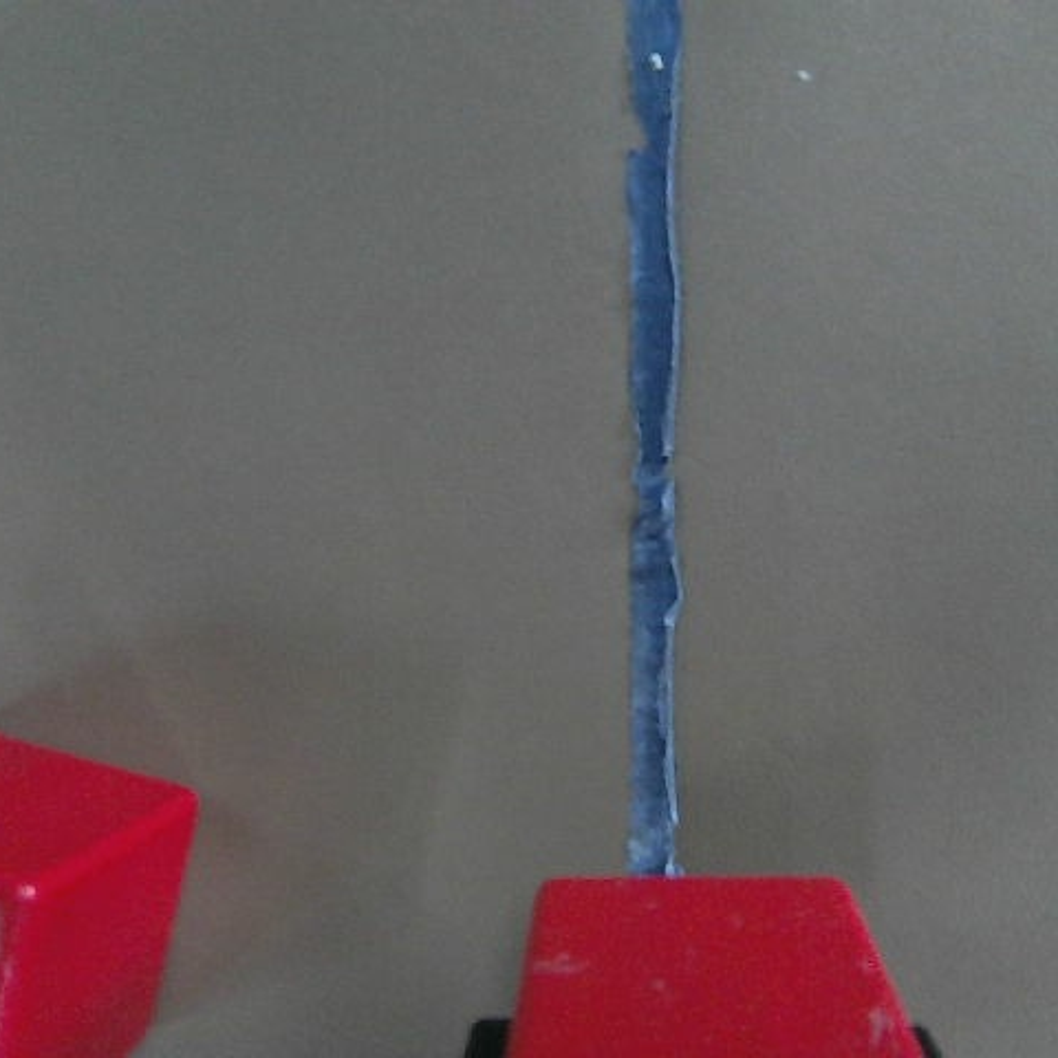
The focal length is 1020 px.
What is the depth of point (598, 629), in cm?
18.4
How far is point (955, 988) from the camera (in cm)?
18.0
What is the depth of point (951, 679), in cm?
17.9
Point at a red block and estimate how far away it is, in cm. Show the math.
Location: (644, 968)
Edges: (525, 967), (882, 967)
Span in the image = 882 − 525 = 357 px
True span ≈ 4.5 cm
Distance from the camera = focal length × true span ÷ span in the image = 1020 × 4.5 ÷ 357 = 12.9 cm
